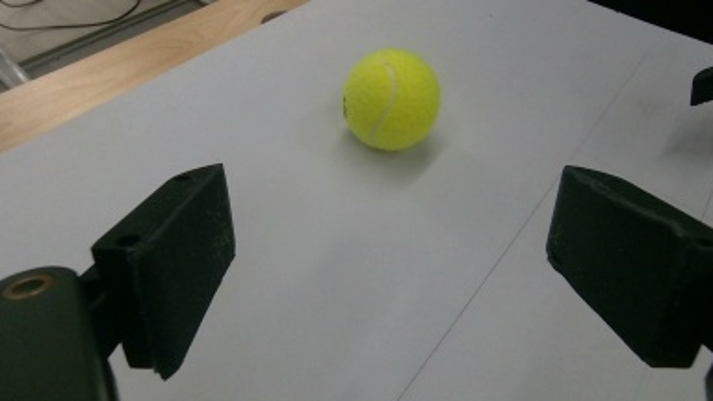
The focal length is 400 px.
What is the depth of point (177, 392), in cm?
18.7
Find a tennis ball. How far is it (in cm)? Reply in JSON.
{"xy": [390, 88], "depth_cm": 24.7}
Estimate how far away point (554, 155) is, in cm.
30.4
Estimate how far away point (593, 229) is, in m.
0.09
